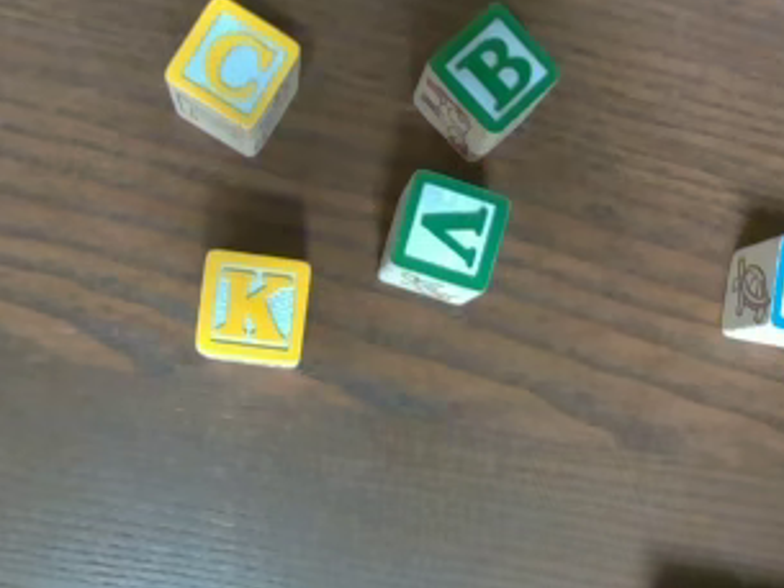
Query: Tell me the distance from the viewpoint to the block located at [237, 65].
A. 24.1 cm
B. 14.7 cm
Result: A
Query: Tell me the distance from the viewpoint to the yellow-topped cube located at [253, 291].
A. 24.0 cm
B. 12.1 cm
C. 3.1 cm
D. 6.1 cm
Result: A
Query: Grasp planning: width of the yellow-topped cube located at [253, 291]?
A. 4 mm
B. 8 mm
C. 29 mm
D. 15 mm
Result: C
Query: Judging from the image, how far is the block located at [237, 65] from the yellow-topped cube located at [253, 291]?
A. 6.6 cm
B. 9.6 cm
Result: A
